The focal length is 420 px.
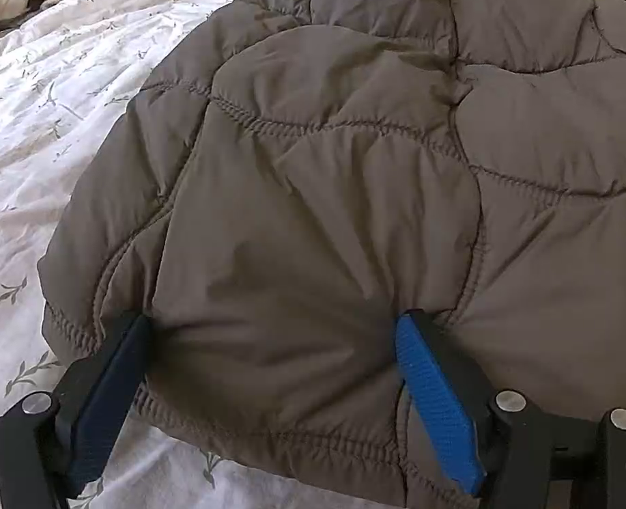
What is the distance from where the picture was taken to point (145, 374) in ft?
0.368

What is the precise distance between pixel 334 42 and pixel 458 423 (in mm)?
140

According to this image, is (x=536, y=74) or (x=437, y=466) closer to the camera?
(x=437, y=466)

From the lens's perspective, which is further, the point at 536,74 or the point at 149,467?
the point at 536,74

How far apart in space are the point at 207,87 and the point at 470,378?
0.130 meters

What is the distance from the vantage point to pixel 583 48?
16.2 centimetres

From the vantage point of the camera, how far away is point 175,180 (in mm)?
124

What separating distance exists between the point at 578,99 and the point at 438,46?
7.0cm

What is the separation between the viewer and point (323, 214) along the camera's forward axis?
11.7 centimetres

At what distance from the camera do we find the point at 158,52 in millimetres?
345

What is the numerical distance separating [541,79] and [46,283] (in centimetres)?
21.1

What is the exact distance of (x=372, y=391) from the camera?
109 millimetres

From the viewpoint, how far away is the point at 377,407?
108 millimetres

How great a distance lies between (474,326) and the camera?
0.109 m

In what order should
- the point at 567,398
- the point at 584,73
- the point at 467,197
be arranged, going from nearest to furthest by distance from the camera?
the point at 567,398, the point at 467,197, the point at 584,73

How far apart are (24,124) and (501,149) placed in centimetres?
31.5

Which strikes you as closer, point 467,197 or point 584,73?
point 467,197

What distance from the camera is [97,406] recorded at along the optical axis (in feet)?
0.243

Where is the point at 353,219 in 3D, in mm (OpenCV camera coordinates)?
(11, -10, 116)

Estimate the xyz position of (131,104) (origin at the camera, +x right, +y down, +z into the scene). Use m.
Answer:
(-0.071, -0.058, 0.147)

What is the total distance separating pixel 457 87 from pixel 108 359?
0.150m

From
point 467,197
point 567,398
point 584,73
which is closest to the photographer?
point 567,398

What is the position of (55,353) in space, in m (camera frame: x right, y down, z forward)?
(-0.085, 0.036, 0.120)
